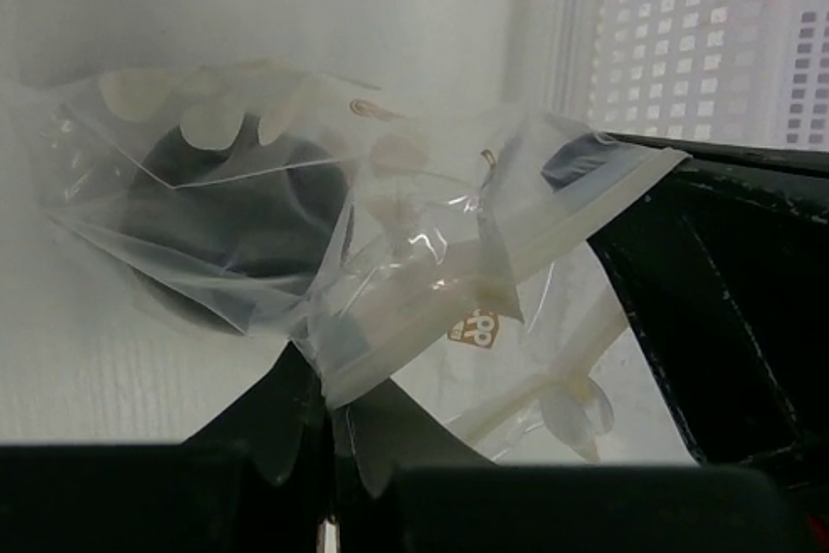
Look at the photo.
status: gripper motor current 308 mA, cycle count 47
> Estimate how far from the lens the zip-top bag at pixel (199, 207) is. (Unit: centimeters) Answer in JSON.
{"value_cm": 21.8}
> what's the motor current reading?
The gripper motor current is 308 mA.
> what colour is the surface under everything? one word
White
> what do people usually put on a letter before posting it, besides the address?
A postage stamp
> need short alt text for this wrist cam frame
Dark gripper fingers at a clear plastic bag with a dark item showing through it, over a white surface.
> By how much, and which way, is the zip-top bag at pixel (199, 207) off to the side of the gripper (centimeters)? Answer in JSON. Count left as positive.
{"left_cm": 4.3}
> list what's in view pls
Clear plastic packaging with pale edges, a dark rounded item, a black scuffed object, a white perforated panel and dark gripper fingers.
